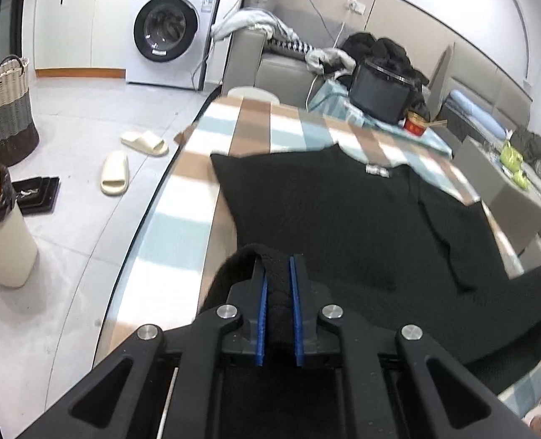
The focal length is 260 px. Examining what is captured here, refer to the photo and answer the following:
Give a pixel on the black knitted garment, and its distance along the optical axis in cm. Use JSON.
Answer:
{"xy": [328, 216], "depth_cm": 32.0}

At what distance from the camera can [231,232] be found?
12.37 inches

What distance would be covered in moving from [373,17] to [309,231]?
8.840 ft

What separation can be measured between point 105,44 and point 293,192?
239.6cm

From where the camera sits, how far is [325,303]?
81mm

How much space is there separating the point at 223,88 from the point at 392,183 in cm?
147.7

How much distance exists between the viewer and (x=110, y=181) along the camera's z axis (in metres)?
0.965

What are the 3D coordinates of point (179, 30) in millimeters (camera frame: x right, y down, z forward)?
(-690, -1367, 1438)

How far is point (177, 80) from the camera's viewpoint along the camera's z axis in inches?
68.10

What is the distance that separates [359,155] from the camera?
0.545m

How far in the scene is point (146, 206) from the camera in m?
0.980

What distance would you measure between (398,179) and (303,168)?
0.224 meters

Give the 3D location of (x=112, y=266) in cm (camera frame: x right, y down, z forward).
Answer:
(-54.5, 17.3, 76.5)

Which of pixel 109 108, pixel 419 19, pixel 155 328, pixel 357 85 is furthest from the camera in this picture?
pixel 419 19

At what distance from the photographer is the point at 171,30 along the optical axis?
1439 millimetres

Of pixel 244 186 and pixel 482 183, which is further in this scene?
pixel 482 183

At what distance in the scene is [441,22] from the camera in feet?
5.592

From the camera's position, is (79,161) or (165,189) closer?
(165,189)
